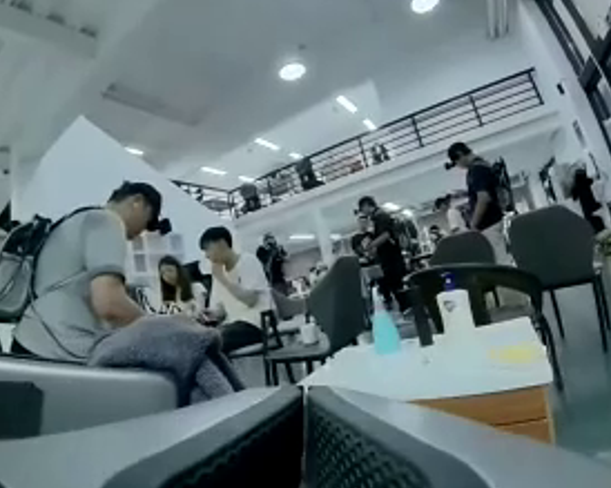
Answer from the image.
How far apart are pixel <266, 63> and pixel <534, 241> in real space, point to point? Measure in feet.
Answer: About 18.8 ft.
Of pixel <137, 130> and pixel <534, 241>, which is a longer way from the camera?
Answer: Pixel <137, 130>.
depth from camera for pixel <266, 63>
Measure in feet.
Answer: About 18.9 ft.
